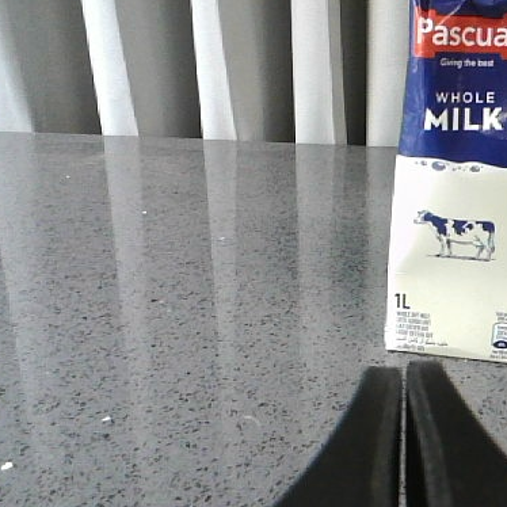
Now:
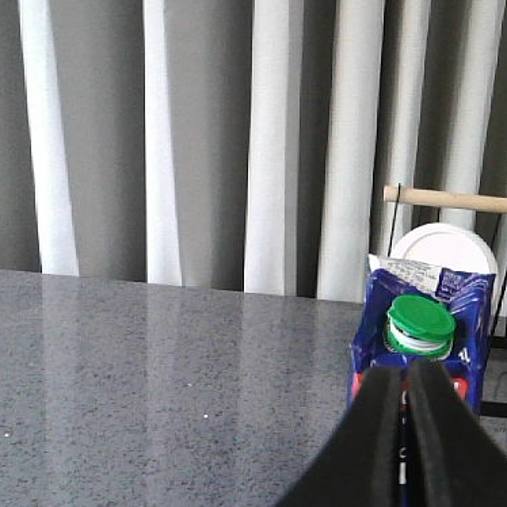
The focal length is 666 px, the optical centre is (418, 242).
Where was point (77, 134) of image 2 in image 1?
out of view
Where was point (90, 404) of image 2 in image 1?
[161, 208]
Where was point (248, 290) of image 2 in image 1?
[300, 141]
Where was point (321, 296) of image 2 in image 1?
[371, 142]
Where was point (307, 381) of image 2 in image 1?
[364, 193]
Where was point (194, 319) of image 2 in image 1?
[251, 159]
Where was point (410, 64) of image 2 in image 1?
out of view
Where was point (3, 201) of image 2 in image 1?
[61, 70]
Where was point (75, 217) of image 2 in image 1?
[130, 75]
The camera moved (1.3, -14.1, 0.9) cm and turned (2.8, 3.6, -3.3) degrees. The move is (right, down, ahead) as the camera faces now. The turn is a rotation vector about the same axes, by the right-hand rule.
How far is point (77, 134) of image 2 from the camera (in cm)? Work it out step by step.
Same point in image 1: out of view, so can't triangulate
Depth ≈ 70.1 cm
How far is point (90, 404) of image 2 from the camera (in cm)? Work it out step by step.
Same point in image 1: (161, 208)
Lens distortion: small
Corrected for the turn = (161, 208) rotated by (-2.8, -3.6, 3.3) degrees = (114, 224)
Disparity in y = 224 - 404 = -180 px
Pixels from centre = 224 - 242 = -18 px
Depth = (focal length · move down - pixels from centre · move ahead) / disparity = (666 · (-14.1) - (-18) · 0.9) / (-180) = (-9390.6 - (-16.2)) / (-180) = -9374.4 / (-180) = 52.1 cm
